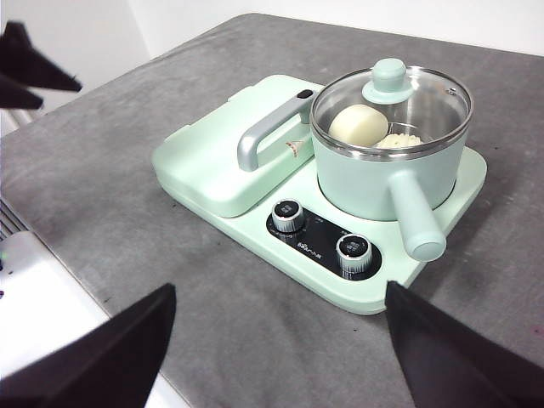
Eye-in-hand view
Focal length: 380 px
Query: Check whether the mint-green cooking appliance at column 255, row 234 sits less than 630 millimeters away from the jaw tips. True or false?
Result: True
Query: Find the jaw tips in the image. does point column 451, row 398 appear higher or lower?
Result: Lower
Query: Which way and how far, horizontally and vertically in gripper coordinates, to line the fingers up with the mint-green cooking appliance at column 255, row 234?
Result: 26 millimeters to the left, 109 millimeters down
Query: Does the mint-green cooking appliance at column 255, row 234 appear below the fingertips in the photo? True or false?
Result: False
